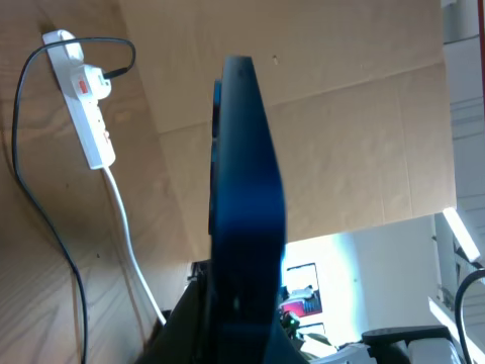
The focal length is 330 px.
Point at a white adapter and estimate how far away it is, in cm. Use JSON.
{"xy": [85, 86], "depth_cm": 46.3}
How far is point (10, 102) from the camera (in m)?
0.370
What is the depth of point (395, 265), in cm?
337.6
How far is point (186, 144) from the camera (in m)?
0.947
